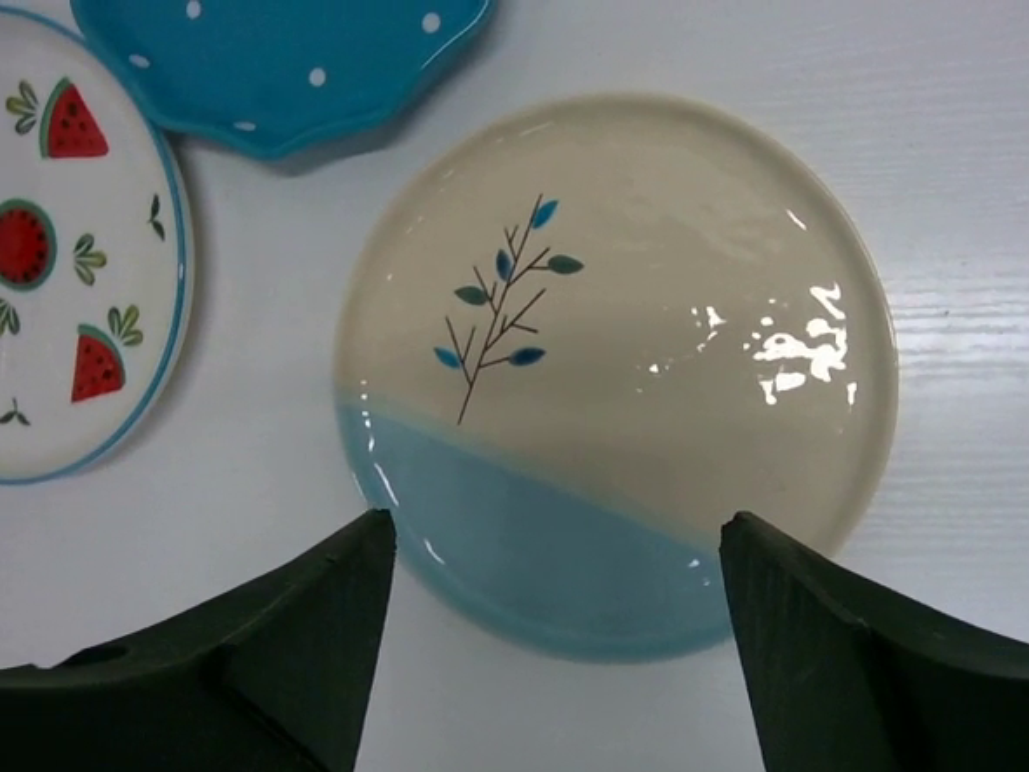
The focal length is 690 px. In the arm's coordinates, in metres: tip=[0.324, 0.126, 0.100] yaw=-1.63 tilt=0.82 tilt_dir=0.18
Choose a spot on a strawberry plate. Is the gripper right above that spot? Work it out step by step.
Strawberry plate: pixel (94, 234)
Spot straight below the gripper: (635, 465)
Gap right in the picture ≈ -0.238 m
Gap up in the picture ≈ 0.099 m
Picture right, in the arm's axes = (cos(yaw), sin(yaw)) = (cos(-1.63), sin(-1.63)) = (-0.059, -0.998)
Picture up, in the arm's axes = (-sin(yaw), cos(yaw)) = (0.998, -0.059)
Move = gap right · picture right + gap up · picture up = -0.238 · (-0.059, -0.998) + 0.099 · (0.998, -0.059) = (0.113, 0.232) m
Goal = tip + move = (0.324, 0.126) + (0.113, 0.232) = (0.437, 0.358) m
Distance to move = √(0.113² + 0.232²) = 0.258 m
Lined up (within 0.02 m)? 0.258 ≥ 0.02, so no
